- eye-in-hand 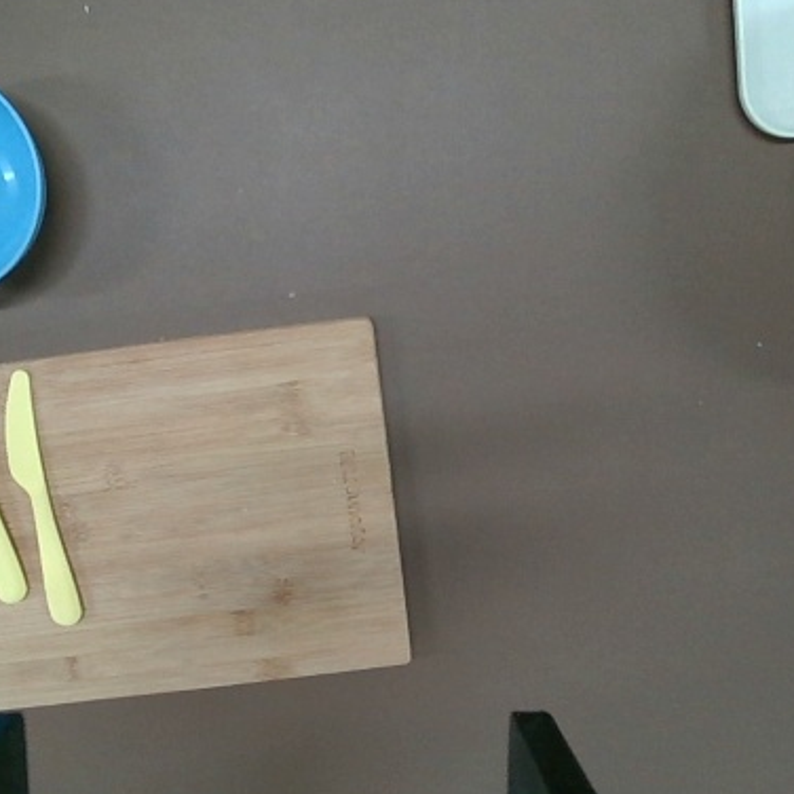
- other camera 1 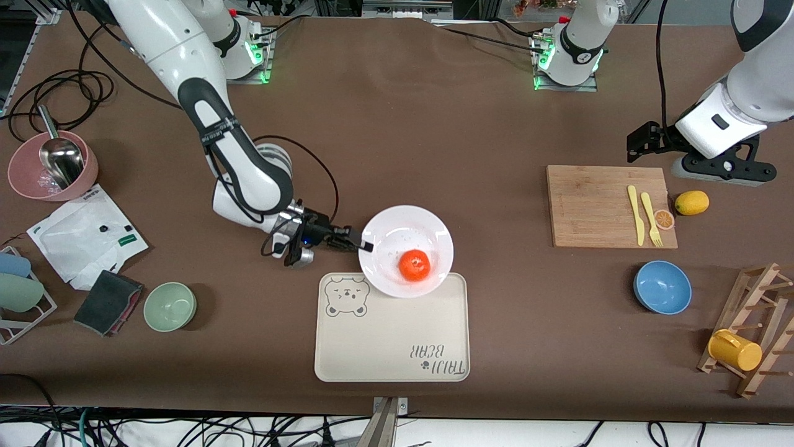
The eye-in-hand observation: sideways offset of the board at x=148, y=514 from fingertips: left 10.5 cm
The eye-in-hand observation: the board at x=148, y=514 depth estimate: 54.2 cm
